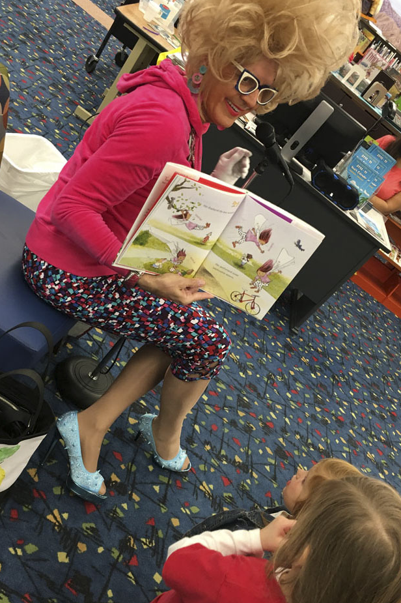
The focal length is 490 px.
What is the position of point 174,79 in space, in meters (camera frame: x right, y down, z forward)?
(-0.06, -0.54, 1.21)

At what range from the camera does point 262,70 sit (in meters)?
1.23

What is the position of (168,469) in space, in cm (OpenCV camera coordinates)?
(-12, 63, 184)

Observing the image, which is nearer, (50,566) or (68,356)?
(50,566)

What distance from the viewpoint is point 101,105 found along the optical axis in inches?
149

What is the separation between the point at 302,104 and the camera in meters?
3.03

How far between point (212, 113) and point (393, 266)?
4228mm

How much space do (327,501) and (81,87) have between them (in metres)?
3.96

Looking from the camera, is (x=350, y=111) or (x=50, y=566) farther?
(x=350, y=111)

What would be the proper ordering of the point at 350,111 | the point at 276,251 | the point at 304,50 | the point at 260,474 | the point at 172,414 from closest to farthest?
the point at 304,50, the point at 276,251, the point at 172,414, the point at 260,474, the point at 350,111

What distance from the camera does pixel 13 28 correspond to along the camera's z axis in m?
4.03

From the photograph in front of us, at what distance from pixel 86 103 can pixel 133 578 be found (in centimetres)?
339

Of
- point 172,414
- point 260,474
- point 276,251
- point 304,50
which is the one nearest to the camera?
point 304,50

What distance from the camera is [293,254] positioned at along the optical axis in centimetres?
139

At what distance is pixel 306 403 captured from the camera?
283 centimetres

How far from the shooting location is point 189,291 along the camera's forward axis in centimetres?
140

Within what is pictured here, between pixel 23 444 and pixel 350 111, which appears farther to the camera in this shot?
pixel 350 111

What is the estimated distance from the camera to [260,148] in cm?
304

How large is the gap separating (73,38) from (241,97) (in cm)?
425

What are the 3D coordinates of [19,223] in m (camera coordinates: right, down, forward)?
(-0.59, -0.26, 1.63)

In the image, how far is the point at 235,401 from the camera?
2444 millimetres

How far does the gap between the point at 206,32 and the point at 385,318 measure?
3984 mm

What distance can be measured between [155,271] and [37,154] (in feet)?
4.20
